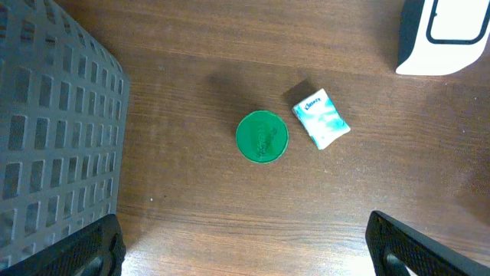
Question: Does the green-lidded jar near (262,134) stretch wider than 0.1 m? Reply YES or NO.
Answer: NO

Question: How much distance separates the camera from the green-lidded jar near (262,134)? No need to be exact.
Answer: Maybe 31 cm.

